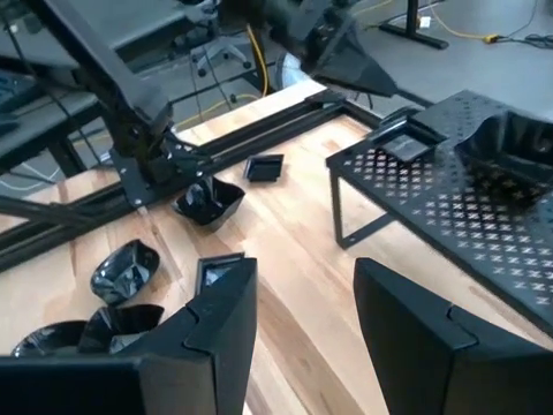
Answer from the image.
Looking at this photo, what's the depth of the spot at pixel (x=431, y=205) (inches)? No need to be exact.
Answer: 13
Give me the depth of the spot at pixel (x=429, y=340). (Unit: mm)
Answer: 64
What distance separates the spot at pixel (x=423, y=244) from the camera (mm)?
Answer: 472
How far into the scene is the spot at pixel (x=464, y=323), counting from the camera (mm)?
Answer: 66
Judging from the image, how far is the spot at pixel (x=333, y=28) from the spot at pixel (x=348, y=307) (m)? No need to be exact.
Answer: 0.29
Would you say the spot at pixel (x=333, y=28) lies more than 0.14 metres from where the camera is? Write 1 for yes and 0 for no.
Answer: 1
